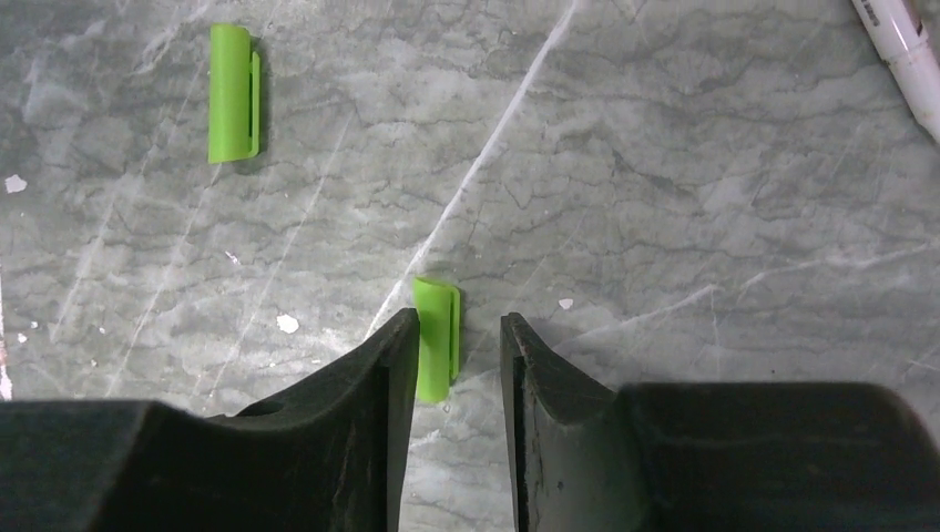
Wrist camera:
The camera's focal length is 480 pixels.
- Once the photo is flipped left to right, which side of the frame holds the white pen at (911, 60), left or right? Format: JSON
- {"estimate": "left"}
- With a horizontal ruler's zero at the left edge of the photo, which has the larger reading, the bright green pen cap at (233, 58) or the white pen at (911, 60)? Format: JSON
- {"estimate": "the white pen"}
